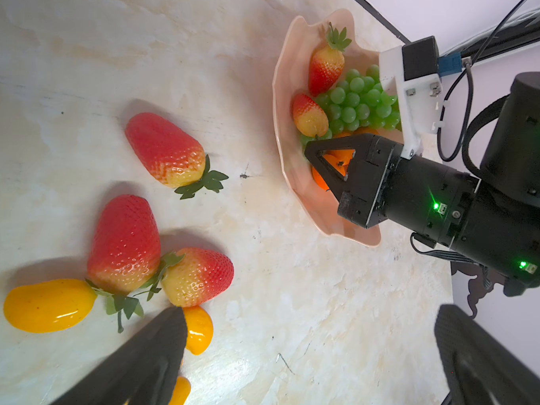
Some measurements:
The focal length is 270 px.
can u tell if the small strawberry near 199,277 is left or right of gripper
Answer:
Left.
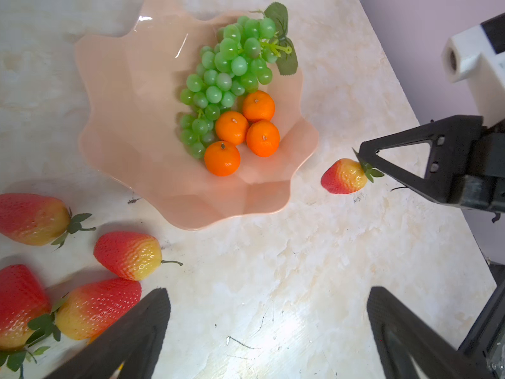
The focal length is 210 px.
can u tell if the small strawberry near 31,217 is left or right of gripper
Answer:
Left.
